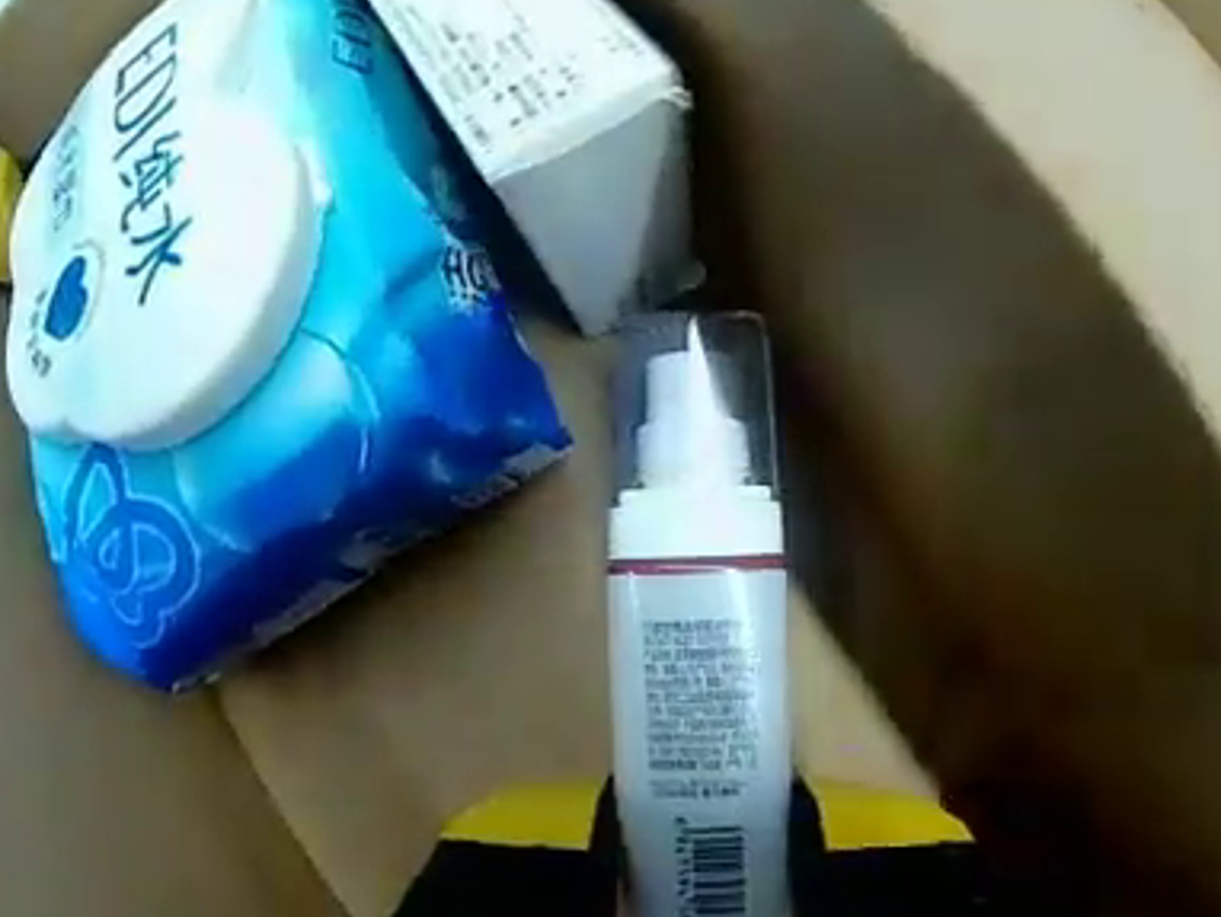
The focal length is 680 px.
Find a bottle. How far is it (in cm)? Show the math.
Pixel: (701, 583)
Endpoints: (613, 665), (785, 659)
Apparent span = sqrt((785 - 613)**2 + (665 - 659)**2) = 172 px
True span ~ 2.5 cm
Distance = focal length * true span / apparent span = 680 * 2.5 / 172 = 9.9 cm
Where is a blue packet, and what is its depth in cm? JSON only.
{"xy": [273, 375], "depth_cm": 7.7}
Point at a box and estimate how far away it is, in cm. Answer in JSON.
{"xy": [557, 97], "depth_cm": 6.9}
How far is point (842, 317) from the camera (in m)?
0.08
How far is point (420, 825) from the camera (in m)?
0.12
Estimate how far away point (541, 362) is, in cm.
12.8
